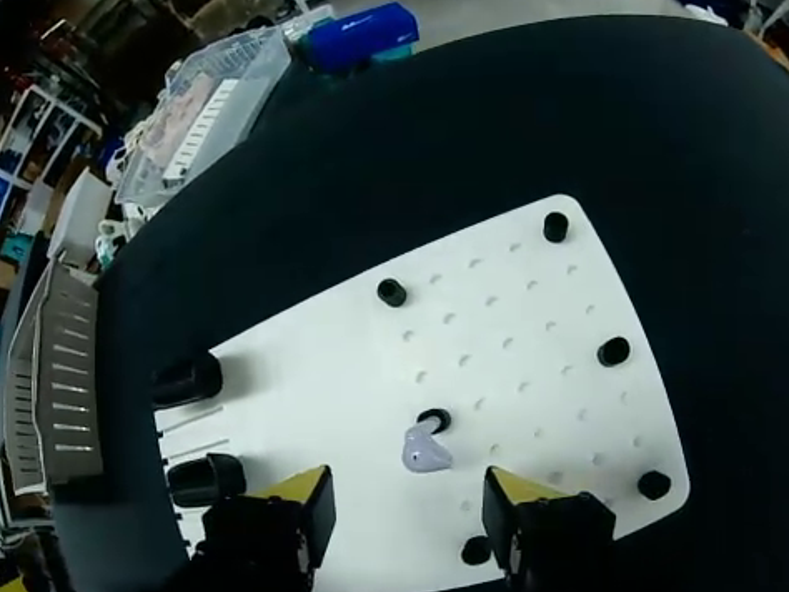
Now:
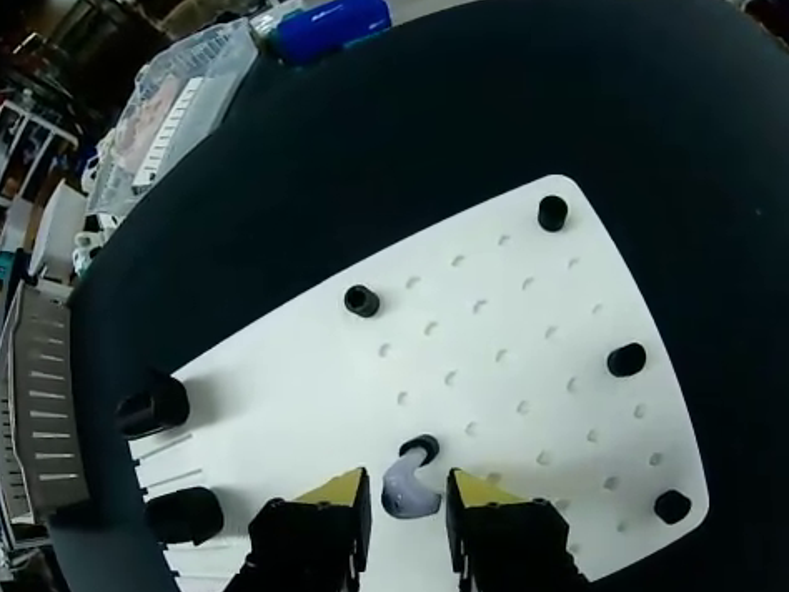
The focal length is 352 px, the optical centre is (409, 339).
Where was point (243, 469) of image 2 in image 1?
[269, 440]
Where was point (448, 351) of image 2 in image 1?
[463, 338]
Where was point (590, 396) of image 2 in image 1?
[581, 382]
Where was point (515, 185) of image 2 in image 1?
[525, 201]
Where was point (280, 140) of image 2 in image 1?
[319, 148]
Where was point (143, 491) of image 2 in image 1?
[164, 462]
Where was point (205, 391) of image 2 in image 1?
[238, 367]
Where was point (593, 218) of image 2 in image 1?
[591, 233]
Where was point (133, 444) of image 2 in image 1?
[160, 416]
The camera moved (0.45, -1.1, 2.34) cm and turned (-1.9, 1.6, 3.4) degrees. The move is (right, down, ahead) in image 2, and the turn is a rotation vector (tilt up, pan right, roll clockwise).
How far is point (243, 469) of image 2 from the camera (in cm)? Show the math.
Same point in image 1: (269, 440)
Lens distortion: too large to triangulate
Depth by eye ≈ 14.7 cm
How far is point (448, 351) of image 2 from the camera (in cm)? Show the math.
Same point in image 1: (463, 338)
Lens distortion: small
Without the rotation = (463, 338) rotated by (1.9, -1.6, -3.4) degrees = (453, 323)
Disparity in y = 323 - 351 = -28 px
Pixels from centre = 323 - 339 = -16 px
Depth = (focal length × move down - pixels from centre × move ahead) / disparity = (352 × (-1.1) - (-16) × 2.34) / (-28) = (-387.2 - (-37.44)) / (-28) = -349.76 / (-28) = 12.5 cm
